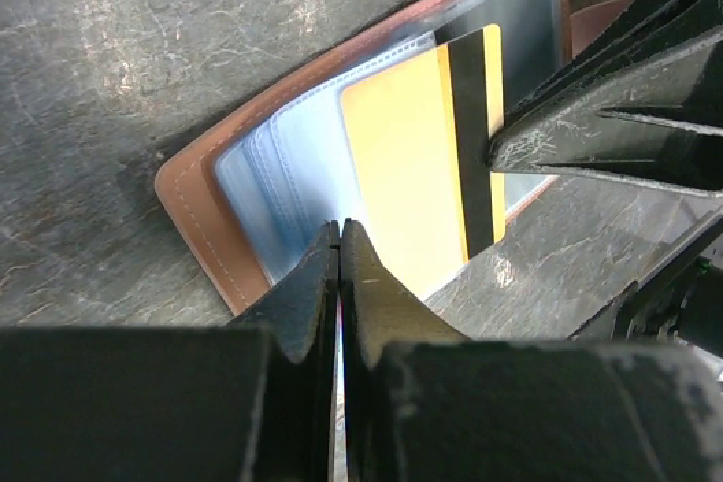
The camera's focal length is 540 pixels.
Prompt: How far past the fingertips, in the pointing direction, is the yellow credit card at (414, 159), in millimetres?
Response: Close to 24 mm.

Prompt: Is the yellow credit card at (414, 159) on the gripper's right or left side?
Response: Should be right.

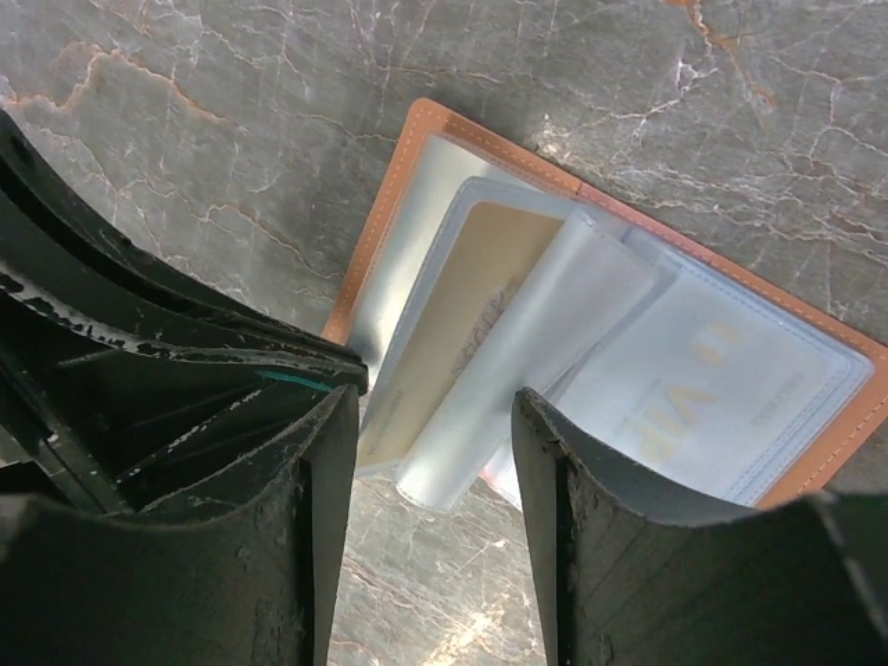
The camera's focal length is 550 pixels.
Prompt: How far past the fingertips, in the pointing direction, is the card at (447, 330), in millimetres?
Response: Close to 14 mm.

